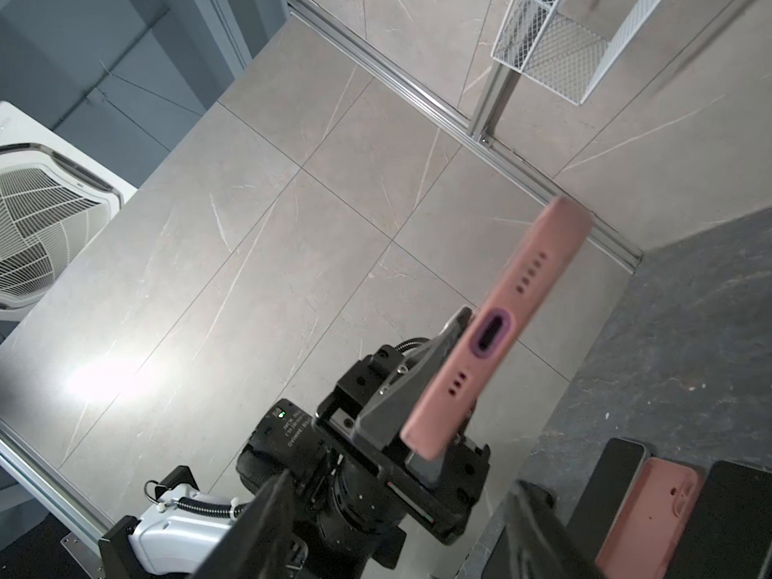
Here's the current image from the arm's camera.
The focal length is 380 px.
Find the true width of the salmon-pink phone case at (557, 235). Reply in plain English. Answer: The estimated width of the salmon-pink phone case at (557, 235) is 1.1 cm.
So how long's the salmon-pink phone case at (557, 235)? Reply in plain English. Answer: Judging from the image, the salmon-pink phone case at (557, 235) is about 6.8 cm long.
